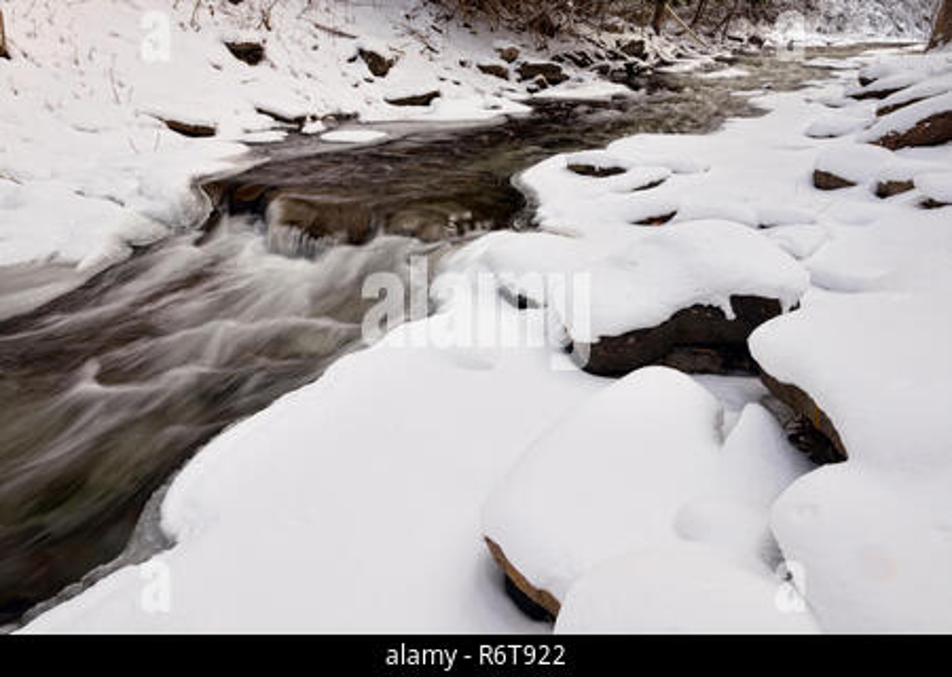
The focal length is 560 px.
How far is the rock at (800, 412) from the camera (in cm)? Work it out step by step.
Edge pixels: (763, 371), (841, 460)
Actual span ≈ 37.8 cm
Span in the image = sqrt((841 - 763)^2 + (460 - 371)^2) = 118 px
Depth = focal length * actual span / span in the image = 560 * 37.8 / 118 = 179.4 cm
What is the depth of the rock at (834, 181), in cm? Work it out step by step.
Edge pixels: (811, 174), (855, 185)
Actual span ≈ 38.1 cm
Span in the image = sqrt((855 - 811)^2 + (185 - 174)^2) = 45 px
Depth = focal length * actual span / span in the image = 560 * 38.1 / 45 = 474.1 cm
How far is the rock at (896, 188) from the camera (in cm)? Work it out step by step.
Edge pixels: (873, 191), (913, 183)
Actual span ≈ 31.2 cm
Span in the image = sqrt((913 - 873)^2 + (191 - 183)^2) = 41 px
Depth = focal length * actual span / span in the image = 560 * 31.2 / 41 = 426.1 cm
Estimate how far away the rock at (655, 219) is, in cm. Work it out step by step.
Edge pixels: (634, 223), (676, 214)
Actual span ≈ 34.8 cm
Span in the image = sqrt((676 - 634)^2 + (223 - 214)^2) = 43 px
Depth = focal length * actual span / span in the image = 560 * 34.8 / 43 = 453.2 cm
